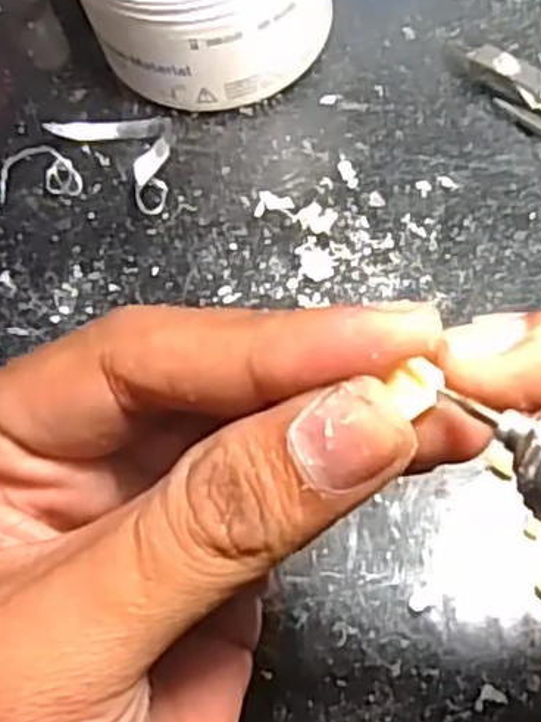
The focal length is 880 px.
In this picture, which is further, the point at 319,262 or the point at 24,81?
the point at 24,81

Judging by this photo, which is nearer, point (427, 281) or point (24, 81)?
point (427, 281)

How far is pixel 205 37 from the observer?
298mm

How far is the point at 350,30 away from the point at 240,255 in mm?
109

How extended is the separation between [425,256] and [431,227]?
0.012m

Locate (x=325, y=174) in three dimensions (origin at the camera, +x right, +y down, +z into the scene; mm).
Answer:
(21, -67, 315)

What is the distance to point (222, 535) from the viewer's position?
123 mm

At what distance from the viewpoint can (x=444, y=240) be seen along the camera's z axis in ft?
0.972

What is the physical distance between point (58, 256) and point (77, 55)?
0.309 ft

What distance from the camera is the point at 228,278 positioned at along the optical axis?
0.990 feet

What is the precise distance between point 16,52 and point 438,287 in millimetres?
197

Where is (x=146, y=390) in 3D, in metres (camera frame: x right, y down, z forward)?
(-0.018, 0.004, 0.134)

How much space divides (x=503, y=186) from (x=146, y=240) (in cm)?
12.8

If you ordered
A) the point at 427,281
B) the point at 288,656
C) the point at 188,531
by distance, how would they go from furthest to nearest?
1. the point at 427,281
2. the point at 288,656
3. the point at 188,531

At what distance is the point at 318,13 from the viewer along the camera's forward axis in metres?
0.322

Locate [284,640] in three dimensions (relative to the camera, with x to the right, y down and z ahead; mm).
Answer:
(5, 79, 249)

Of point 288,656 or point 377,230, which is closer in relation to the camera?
point 288,656

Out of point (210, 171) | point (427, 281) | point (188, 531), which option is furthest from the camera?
point (210, 171)

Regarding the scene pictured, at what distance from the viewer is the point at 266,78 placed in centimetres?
32.1

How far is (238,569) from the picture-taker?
0.414ft

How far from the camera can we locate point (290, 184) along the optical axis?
315mm

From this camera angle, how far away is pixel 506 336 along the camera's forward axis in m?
0.123

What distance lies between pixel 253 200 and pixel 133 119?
60mm
